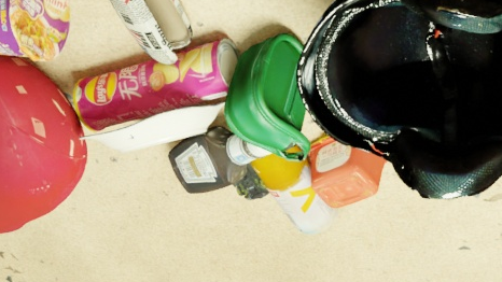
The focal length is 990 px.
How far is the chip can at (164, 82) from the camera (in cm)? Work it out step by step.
Opposite edges: (75, 111), (235, 64)
Physical size across the line of sight ≈ 20.8 cm
Size in the image = √((235 − 75)² + (111 − 64)²) = 167 px
Depth = focal length × physical size ÷ size in the image = 990 × 20.8 ÷ 167 = 123.3 cm
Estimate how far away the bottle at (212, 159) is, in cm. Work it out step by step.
Opposite edges: (173, 171), (232, 136)
Physical size across the line of sight ≈ 8.8 cm
Size in the image = √((232 − 173)² + (171 − 136)²) = 69 px
Depth = focal length × physical size ÷ size in the image = 990 × 8.8 ÷ 69 = 126.3 cm
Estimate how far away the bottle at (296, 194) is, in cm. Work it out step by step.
Opposite edges: (268, 155), (321, 231)
Physical size across the line of sight ≈ 12.3 cm
Size in the image = √((321 − 268)² + (231 − 155)²) = 93 px
Depth = focal length × physical size ÷ size in the image = 990 × 12.3 ÷ 93 = 130.9 cm
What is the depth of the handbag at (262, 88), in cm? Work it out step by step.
Opposite edges: (280, 33), (289, 158)
Physical size across the line of sight ≈ 14.9 cm
Size in the image = √((289 − 280)² + (158 − 33)²) = 125 px
Depth = focal length × physical size ÷ size in the image = 990 × 14.9 ÷ 125 = 118.0 cm
